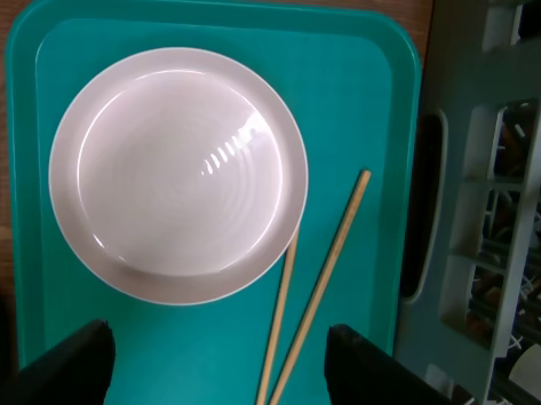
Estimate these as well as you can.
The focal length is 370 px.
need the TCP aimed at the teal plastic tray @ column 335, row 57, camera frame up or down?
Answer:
up
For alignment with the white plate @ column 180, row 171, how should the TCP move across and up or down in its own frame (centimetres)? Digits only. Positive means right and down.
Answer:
-3.0, 2.8
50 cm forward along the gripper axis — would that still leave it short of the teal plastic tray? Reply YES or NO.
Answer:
NO.
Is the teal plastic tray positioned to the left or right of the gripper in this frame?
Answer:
right
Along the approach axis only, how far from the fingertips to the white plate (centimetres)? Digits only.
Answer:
19.5
